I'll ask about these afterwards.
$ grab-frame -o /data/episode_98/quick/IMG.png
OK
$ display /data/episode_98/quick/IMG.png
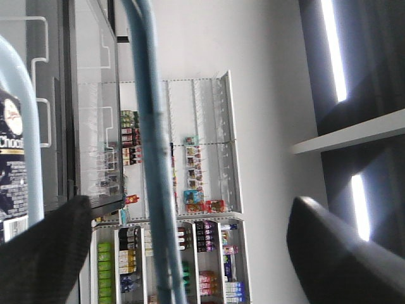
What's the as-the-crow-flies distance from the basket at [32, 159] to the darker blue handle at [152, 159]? 17 centimetres
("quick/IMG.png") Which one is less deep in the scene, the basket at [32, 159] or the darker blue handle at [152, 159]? the darker blue handle
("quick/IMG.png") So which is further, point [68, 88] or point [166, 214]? point [68, 88]
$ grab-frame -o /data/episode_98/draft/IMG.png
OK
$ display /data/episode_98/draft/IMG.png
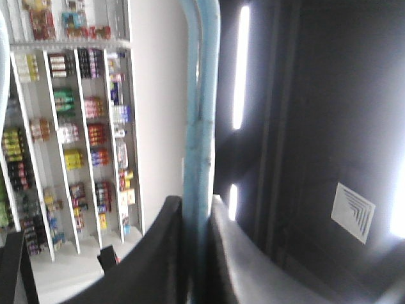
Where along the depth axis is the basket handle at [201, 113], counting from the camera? 11 centimetres
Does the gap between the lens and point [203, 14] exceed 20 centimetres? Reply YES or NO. NO
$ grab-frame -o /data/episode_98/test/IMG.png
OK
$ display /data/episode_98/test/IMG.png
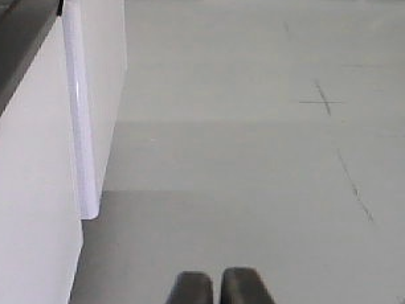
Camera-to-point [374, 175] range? 201 centimetres
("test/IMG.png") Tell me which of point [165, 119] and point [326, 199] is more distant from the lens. point [165, 119]
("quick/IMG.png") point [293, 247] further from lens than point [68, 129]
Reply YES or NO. NO
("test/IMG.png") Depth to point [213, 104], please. 248 centimetres
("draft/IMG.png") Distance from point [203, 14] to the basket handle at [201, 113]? 3 centimetres
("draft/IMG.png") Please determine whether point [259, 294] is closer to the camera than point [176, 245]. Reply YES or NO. YES
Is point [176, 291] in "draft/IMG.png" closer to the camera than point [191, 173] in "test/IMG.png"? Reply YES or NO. YES
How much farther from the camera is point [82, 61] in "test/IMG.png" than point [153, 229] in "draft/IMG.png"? 95 centimetres
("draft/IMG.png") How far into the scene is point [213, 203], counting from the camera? 11 centimetres
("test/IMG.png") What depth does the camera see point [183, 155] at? 212 centimetres
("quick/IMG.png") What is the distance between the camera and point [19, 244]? 8 centimetres
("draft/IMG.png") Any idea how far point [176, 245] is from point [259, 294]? 3 centimetres
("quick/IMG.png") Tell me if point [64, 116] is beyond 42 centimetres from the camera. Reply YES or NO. YES
